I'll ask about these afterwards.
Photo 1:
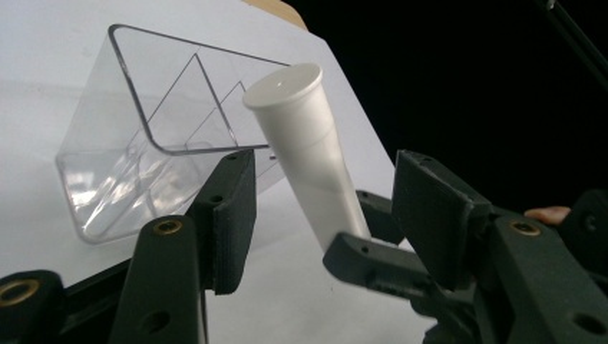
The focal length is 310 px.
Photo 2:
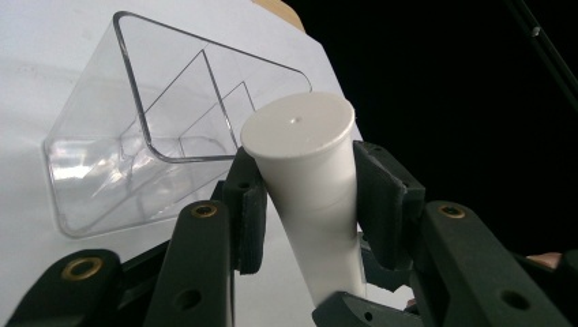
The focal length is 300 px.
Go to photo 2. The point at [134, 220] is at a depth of 16cm.
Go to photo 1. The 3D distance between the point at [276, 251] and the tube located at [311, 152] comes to 18cm.
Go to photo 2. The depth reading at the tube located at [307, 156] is 7cm.
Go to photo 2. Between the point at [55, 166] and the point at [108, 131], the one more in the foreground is the point at [108, 131].
